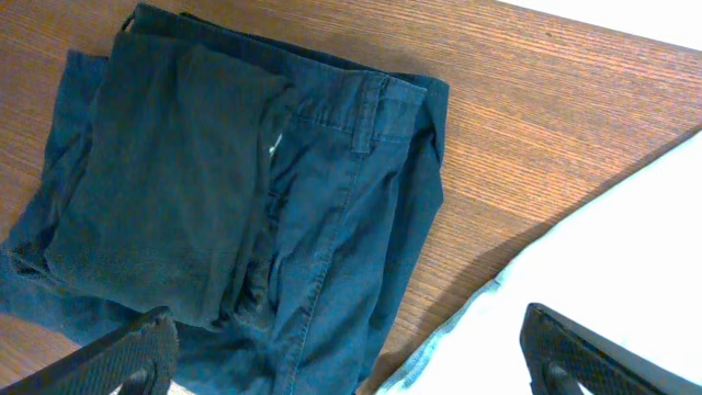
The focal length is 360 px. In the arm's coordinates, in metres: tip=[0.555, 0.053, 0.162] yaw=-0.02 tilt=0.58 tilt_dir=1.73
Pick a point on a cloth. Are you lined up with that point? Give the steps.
Cloth: pixel (608, 269)
Where the gripper would land: (374, 276)
Error right in the picture ≈ 0.155 m
Error up in the picture ≈ 0.004 m
Picture right, in the arm's axes = (cos(yaw), sin(yaw)) = (cos(-0.02), sin(-0.02)) = (1.000, -0.020)
Picture up, in the arm's axes = (-sin(yaw), cos(yaw)) = (0.020, 1.000)
Move = error right * picture right + error up * picture up = 0.155 * (1.000, -0.020) + 0.004 * (0.020, 1.000) = (0.155, 0.001) m
New position = tip + move = (0.555, 0.053) + (0.155, 0.001) = (0.710, 0.054) m
Distance to move = sqrt(0.155^2 + 0.001^2) = 0.155 m
Lined up (within 0.02 m)? 0.155 >= 0.02, so no
